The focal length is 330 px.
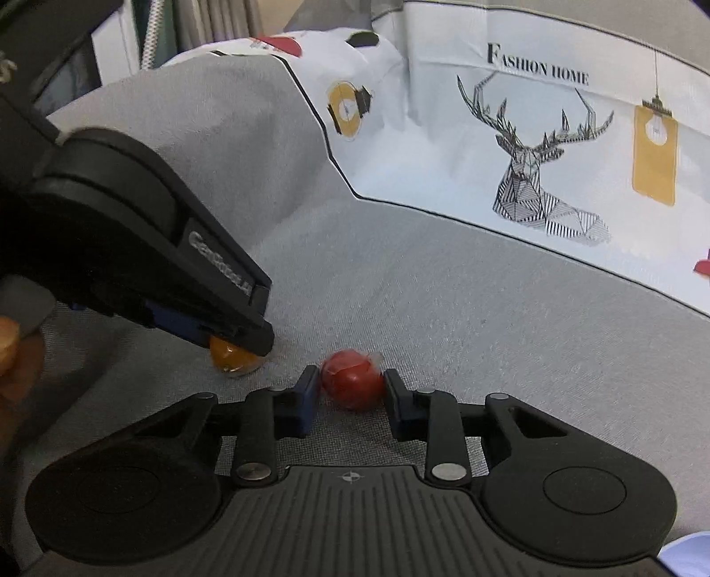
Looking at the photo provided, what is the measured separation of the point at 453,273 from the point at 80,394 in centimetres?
28.7

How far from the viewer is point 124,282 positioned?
0.083m

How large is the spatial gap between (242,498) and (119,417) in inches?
6.95

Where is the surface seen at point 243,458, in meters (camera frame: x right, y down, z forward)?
(-0.023, 0.034, 0.061)

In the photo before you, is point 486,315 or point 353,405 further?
point 486,315

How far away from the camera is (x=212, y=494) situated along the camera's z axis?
4.8 centimetres

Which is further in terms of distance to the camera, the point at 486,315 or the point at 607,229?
the point at 607,229

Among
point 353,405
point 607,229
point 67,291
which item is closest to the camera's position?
point 67,291

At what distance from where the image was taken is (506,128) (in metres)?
0.313

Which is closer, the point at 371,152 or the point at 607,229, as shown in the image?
the point at 607,229

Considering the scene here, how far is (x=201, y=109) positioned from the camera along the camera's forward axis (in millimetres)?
194

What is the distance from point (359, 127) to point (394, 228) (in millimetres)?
134

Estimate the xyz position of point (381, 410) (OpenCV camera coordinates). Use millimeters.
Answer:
(15, 58, 163)

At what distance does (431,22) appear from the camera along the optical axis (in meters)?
0.297

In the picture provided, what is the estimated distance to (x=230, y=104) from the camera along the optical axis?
0.210 m

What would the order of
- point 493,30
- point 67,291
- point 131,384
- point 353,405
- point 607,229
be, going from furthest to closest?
1. point 493,30
2. point 607,229
3. point 131,384
4. point 353,405
5. point 67,291

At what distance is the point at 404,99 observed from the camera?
36.1cm

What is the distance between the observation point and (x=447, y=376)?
6.89 inches

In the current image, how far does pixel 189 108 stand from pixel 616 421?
34.1 cm

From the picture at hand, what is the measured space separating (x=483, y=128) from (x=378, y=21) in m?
0.228

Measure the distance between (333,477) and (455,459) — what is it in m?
0.026

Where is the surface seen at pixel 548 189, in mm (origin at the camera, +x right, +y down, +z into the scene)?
(203, -112, 287)

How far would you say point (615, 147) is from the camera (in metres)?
0.246
